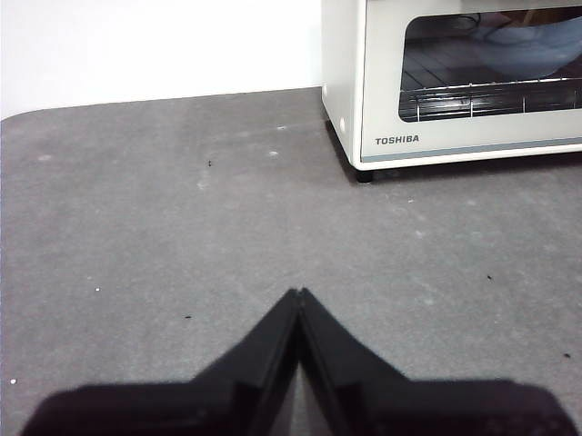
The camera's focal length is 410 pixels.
which farther the spot at (x=402, y=307) vs the spot at (x=546, y=199): spot at (x=546, y=199)
which farther the spot at (x=84, y=331) vs the spot at (x=42, y=29): spot at (x=42, y=29)
which farther the spot at (x=228, y=314) vs the spot at (x=390, y=94): spot at (x=390, y=94)
true distance the spot at (x=546, y=199) to the spot at (x=42, y=29) (mm): 688
